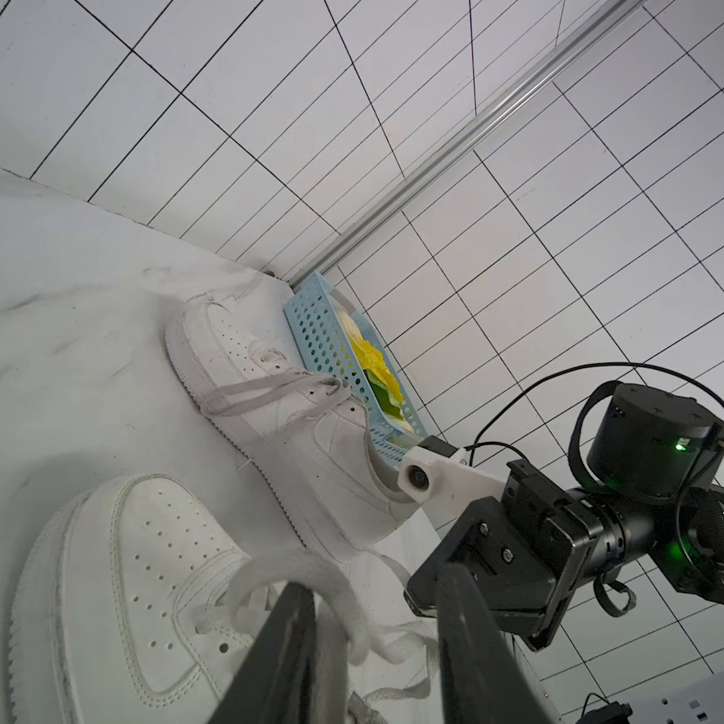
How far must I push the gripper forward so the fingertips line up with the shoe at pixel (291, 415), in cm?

Ignoring sideways offset, the shoe at pixel (291, 415) is ahead of the fingertips along the tool axis by 22.9 cm.

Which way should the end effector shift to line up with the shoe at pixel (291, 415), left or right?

Relative to my fingers, the shoe at pixel (291, 415) is on my left.

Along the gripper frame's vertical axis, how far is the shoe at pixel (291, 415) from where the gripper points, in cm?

The TCP, moving up or down in the gripper frame to center on the shoe at pixel (291, 415), needs to go 10.7 cm down.

